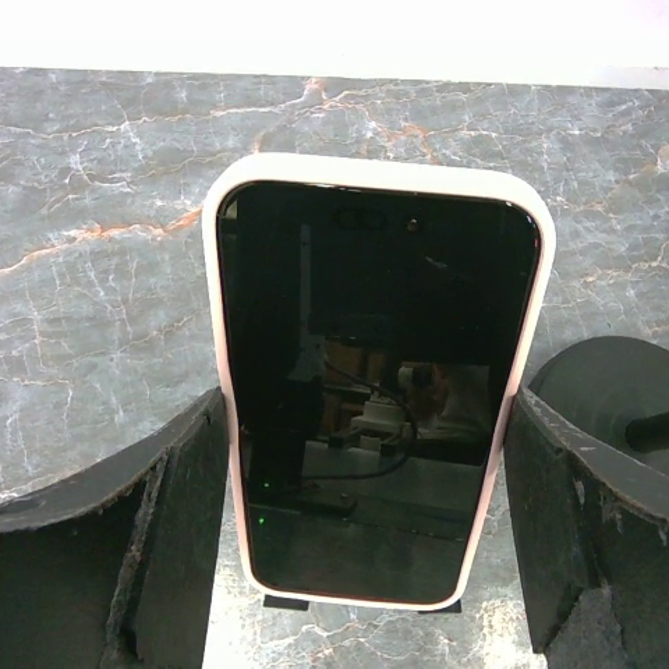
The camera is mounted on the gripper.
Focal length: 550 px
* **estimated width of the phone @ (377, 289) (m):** 0.075
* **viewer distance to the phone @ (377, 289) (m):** 0.126
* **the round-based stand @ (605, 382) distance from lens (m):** 0.283
